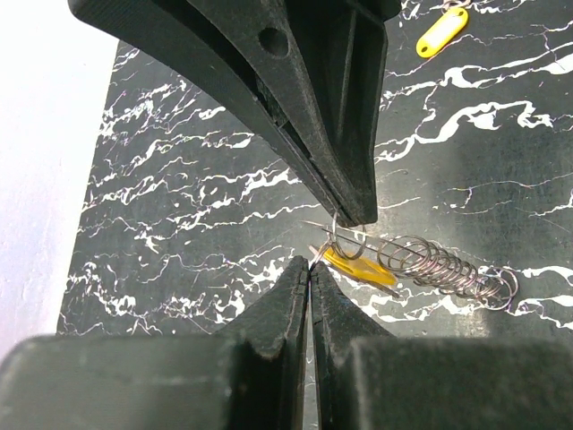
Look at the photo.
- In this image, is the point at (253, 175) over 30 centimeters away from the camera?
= yes
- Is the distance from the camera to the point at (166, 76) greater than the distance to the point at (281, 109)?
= yes
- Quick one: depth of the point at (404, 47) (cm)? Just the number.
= 34.6
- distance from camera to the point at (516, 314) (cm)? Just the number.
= 24.0
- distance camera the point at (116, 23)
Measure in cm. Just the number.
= 11.0
